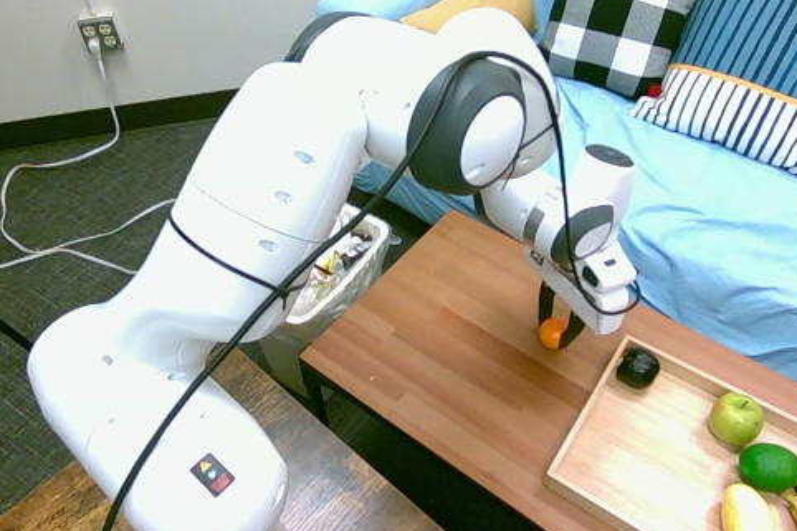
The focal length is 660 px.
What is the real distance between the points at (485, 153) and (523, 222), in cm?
39.3
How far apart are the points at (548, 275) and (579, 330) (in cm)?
9.7
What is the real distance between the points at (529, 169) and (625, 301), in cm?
36.4
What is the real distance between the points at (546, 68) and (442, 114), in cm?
17.3
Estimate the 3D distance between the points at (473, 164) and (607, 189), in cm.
42.9
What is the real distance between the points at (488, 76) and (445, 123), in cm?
4.8
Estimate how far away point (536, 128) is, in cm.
60.3
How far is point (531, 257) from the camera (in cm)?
106.1
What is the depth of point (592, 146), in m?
0.87
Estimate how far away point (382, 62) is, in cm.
49.5
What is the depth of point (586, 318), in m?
0.96
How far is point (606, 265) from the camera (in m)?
0.91
